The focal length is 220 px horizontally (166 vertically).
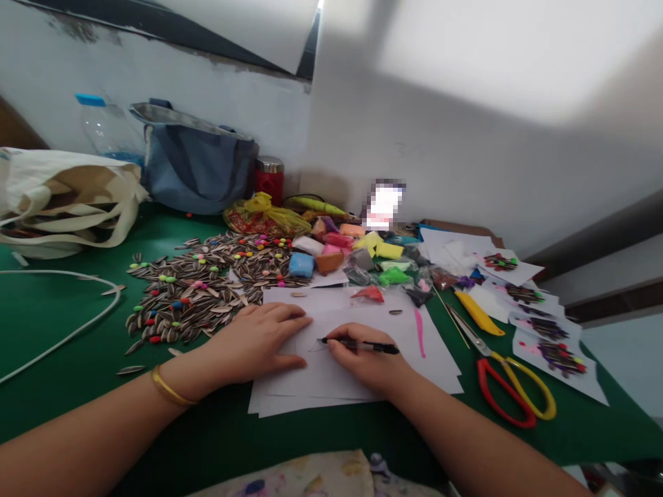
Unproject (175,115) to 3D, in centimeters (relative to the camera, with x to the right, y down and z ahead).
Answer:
(-28.2, -32.0, 42.2)

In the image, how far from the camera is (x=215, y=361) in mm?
228

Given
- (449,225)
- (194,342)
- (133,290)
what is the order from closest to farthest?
1. (194,342)
2. (133,290)
3. (449,225)

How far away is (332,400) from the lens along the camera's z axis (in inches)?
11.01

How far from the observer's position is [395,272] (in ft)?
1.411

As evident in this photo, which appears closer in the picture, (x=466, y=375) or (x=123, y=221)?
(x=466, y=375)

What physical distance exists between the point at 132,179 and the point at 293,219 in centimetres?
31.1

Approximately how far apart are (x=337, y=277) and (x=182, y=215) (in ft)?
1.319

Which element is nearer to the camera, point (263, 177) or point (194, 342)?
point (194, 342)

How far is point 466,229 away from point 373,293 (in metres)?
0.443

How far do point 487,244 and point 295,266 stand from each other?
52.1cm

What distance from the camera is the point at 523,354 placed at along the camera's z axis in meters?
0.379

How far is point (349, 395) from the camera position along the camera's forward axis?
0.286 m

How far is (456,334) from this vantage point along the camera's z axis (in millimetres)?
389

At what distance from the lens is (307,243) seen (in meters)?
0.461

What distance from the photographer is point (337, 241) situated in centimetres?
46.4

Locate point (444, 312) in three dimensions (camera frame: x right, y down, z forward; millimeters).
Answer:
(225, 170, 422)

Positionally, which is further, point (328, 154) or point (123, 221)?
point (328, 154)

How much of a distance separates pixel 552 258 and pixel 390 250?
0.669 meters

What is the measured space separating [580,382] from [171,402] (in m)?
0.610

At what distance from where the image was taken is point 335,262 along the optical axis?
1.435ft

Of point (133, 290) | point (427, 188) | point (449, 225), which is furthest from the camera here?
point (449, 225)

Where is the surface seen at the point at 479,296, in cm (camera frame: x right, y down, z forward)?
(32.8, 14.0, 46.7)
